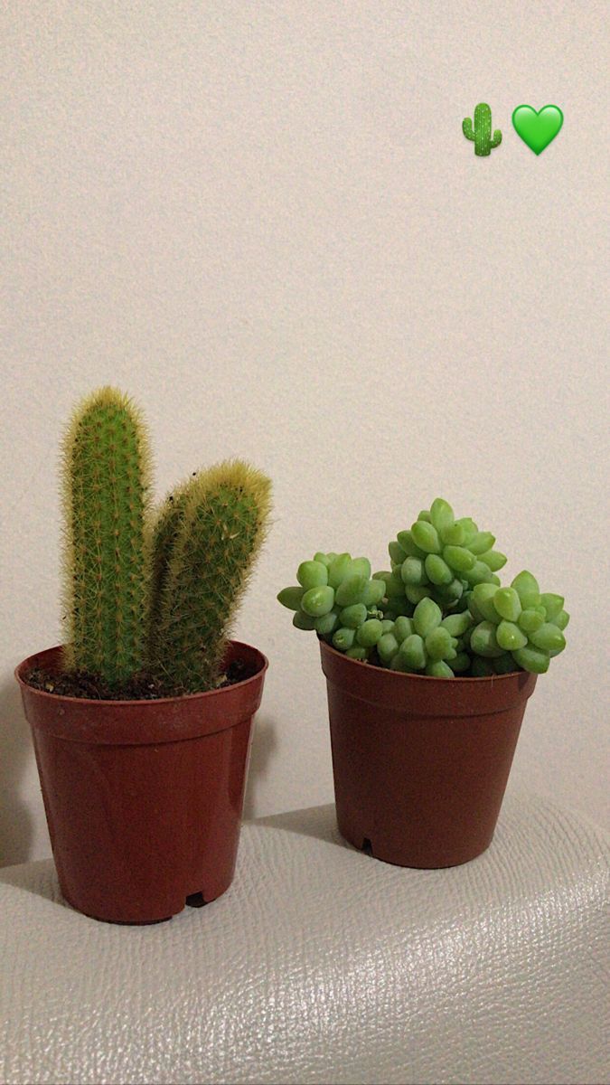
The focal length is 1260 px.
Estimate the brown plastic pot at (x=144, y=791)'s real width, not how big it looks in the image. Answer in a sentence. The width across the brown plastic pot at (x=144, y=791) works out to 6.8cm.
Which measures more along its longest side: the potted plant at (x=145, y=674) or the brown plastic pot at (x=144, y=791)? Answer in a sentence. When the potted plant at (x=145, y=674) is compared to the brown plastic pot at (x=144, y=791), the one with the greater longest dimension is the potted plant.
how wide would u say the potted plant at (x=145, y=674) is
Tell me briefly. Measured across, the potted plant at (x=145, y=674) comes to 8.1cm.
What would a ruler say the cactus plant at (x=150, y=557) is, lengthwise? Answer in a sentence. Measured end to end, the cactus plant at (x=150, y=557) is approximately 9.9cm.
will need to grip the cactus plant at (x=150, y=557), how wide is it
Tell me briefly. Measured across, the cactus plant at (x=150, y=557) comes to 6.6cm.
